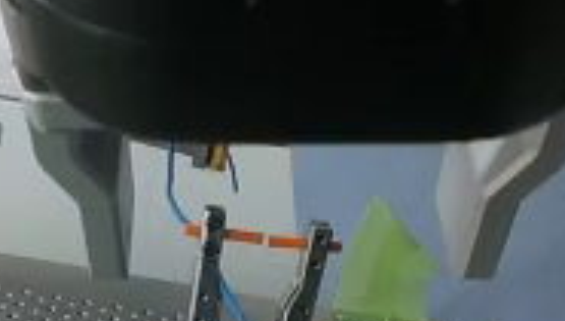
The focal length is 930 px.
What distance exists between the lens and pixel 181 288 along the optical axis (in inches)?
25.45

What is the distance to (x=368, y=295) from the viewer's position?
0.69 m

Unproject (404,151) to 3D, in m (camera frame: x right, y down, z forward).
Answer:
(0.132, -0.009, 1.025)

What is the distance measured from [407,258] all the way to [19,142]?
0.56 m

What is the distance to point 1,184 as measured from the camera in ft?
3.52

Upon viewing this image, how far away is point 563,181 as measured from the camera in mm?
998

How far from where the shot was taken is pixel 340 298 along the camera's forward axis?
2.229ft

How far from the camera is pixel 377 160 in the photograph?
1.01 meters

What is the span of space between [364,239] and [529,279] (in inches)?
9.59

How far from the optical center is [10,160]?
1.07 metres

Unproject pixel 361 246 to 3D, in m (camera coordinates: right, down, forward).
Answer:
(0.058, 0.063, 0.682)

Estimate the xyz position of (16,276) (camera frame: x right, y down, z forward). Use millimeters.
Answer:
(-177, 77, 606)

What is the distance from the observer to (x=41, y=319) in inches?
21.65

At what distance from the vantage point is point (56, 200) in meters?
1.08
